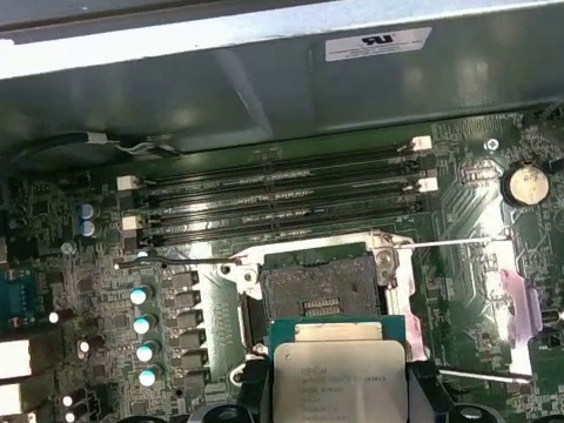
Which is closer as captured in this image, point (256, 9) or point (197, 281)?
point (256, 9)

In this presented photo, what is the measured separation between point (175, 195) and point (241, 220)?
37 millimetres

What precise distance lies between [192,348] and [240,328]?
0.092 feet

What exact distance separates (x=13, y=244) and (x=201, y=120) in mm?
121

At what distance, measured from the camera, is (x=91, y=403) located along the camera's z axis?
0.24 m

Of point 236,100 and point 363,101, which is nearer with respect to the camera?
point 236,100

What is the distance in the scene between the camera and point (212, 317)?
0.804 ft

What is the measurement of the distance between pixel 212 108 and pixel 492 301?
0.17 m

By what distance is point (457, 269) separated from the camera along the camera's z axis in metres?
0.24

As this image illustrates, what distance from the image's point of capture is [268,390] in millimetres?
144

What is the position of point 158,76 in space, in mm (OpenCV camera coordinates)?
(-37, -40, 140)

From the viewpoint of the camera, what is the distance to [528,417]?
23.1 centimetres

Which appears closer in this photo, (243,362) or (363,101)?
(363,101)

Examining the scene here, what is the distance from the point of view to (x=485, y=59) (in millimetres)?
155

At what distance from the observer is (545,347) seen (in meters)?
0.23

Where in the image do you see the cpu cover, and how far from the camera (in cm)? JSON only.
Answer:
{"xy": [402, 295], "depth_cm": 23.0}

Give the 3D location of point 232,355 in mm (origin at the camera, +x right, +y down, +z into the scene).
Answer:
(-25, 74, 244)

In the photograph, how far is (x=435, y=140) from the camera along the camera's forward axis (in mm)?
240
